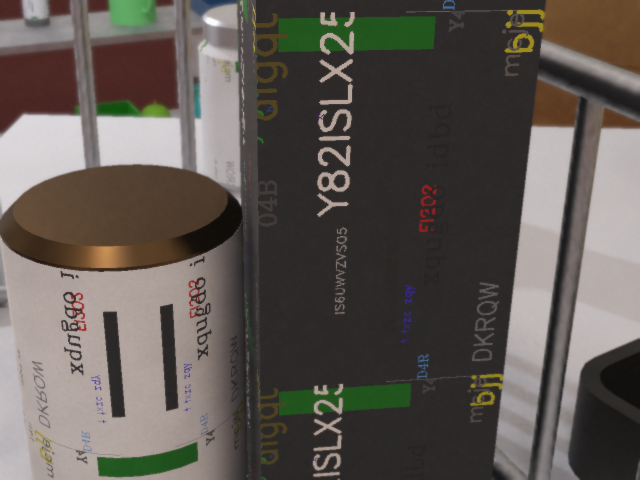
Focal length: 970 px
Which sits in front relative to the camera, pixel (x=168, y=45) or pixel (x=7, y=378)?

pixel (x=7, y=378)

Which sits in front relative to the camera, pixel (x=195, y=28) or pixel (x=629, y=467)?

pixel (x=629, y=467)

How far is pixel (x=253, y=7) from where the picture was taken in m?

about 0.227 metres

Distance of pixel (x=629, y=467) relative to pixel (x=68, y=299) in m?

about 0.199 metres

Is the gap between the camera and pixel (x=442, y=80) smaller than 0.14 metres?

nope

depth from camera for pixel (x=68, y=299)
(Unit: m)

about 0.245 metres

